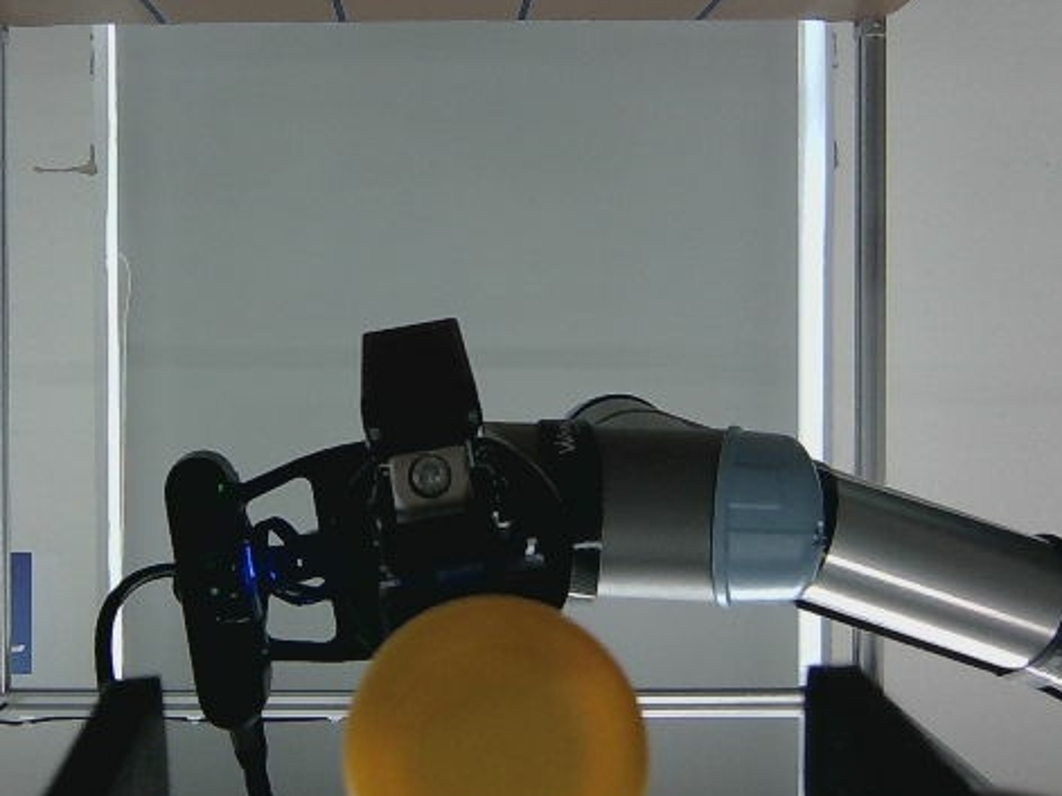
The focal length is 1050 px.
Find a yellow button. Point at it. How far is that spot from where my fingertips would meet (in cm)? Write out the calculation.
Where the fingertips would meet: pixel (478, 695), depth: about 16.0 cm
Yellow button: pixel (494, 729), depth: about 13.4 cm
Forward = object depth - fingertip depth = 13.4 - 16.0 = -2.6 cm
Right of the fingertips: about 0.0 cm
Down from the fingertips: about -0.5 cm
Straight-line distance = sqrt(forward^2 + right^2 + down^2) = sqrt((-2.6)^2 + 0.0^2 + (-0.5)^2) = 2.6 cm
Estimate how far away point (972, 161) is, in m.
2.358
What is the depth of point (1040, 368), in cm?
237.5
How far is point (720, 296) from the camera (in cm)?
248.4
